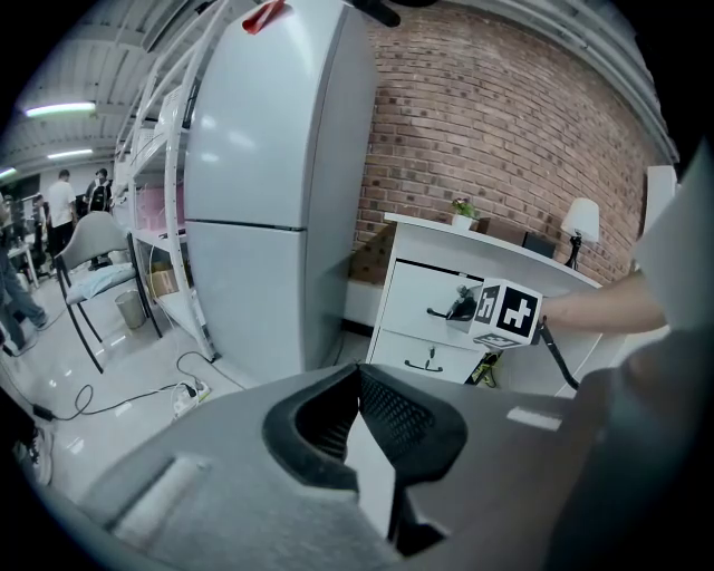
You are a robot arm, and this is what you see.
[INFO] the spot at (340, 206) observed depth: 56.8 cm
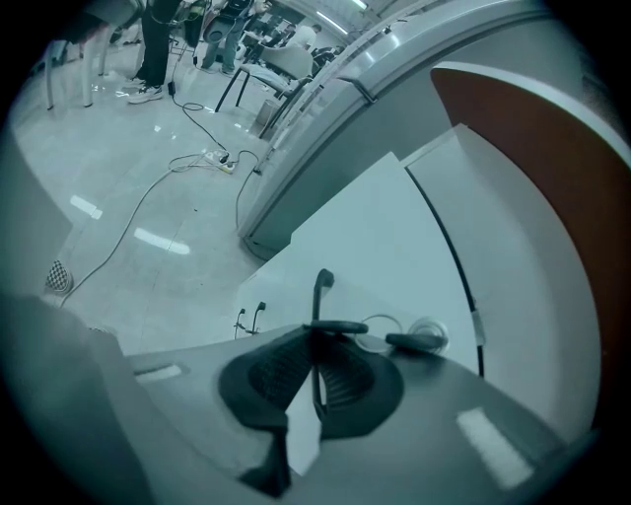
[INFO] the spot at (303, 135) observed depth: 27.7 cm
